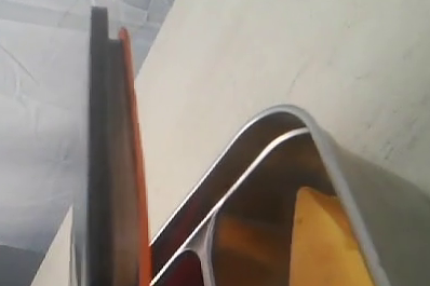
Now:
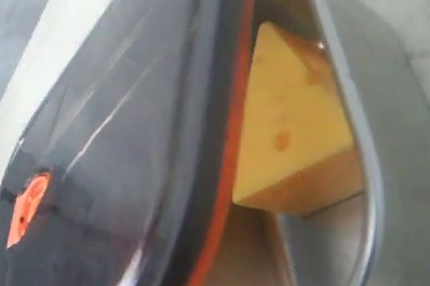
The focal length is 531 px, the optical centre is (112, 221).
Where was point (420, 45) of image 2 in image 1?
out of view
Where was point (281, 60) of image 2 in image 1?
[321, 225]
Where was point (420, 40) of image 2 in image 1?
out of view
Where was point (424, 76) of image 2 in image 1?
out of view
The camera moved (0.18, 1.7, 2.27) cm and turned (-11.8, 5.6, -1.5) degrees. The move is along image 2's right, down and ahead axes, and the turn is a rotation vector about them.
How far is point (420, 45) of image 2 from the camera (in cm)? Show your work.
In image 1: out of view, so can't triangulate
Depth by eye ≈ 17.5 cm
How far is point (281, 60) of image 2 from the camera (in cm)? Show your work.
In image 1: (321, 225)
Lens distortion: small
With the camera's turn undone = (321, 225) rotated by (11.8, -5.6, 1.5) degrees = (267, 121)
Shift in y = 121 − 60 = 61 px
Pixels from centre = 121 − 221 = -100 px
Depth = (focal length × move down − pixels from centre × move ahead) ÷ shift = (531 × 1.7 − (-100) × 2.27) ÷ 61 = (902.7 − (-227)) ÷ 61 = 1129.7 ÷ 61 = 18.5 cm
